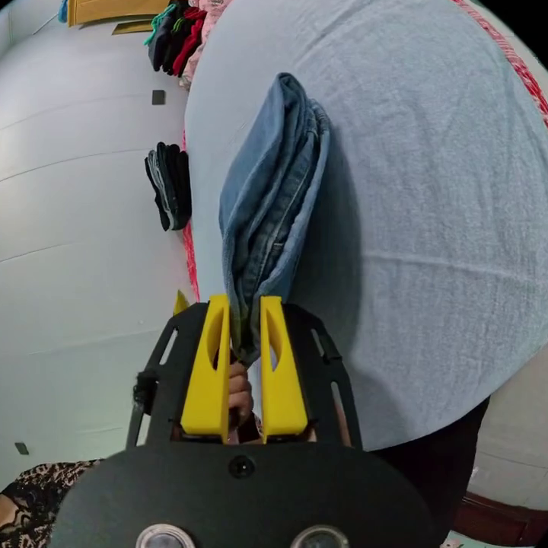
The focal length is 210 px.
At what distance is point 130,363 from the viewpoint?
0.88m

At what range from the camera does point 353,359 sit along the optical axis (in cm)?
23.6

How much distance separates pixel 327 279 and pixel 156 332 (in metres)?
1.02

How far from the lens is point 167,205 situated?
0.77 m

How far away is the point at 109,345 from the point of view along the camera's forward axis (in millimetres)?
830

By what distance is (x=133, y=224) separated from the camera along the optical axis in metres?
0.96

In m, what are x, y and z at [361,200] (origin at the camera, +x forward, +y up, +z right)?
(0.210, 0.078, 0.092)

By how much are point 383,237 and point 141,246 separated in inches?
43.98

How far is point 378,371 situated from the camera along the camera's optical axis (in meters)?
0.21

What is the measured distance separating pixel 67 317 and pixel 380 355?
4.174 feet

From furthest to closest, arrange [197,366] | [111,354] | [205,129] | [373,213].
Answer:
[111,354] → [205,129] → [373,213] → [197,366]

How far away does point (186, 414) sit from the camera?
53 mm

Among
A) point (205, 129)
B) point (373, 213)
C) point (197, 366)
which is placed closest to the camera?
point (197, 366)

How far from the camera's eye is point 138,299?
37.08 inches

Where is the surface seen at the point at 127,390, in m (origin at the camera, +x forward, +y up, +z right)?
(0.843, -0.600, -0.778)

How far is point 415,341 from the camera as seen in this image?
0.562ft

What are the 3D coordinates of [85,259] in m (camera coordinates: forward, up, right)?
(0.816, 0.115, -0.944)

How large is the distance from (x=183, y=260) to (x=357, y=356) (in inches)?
41.24

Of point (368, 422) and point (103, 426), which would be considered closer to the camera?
point (368, 422)

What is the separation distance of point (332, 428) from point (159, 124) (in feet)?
5.18

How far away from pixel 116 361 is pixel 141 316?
11.35 inches

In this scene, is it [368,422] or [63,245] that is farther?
[63,245]
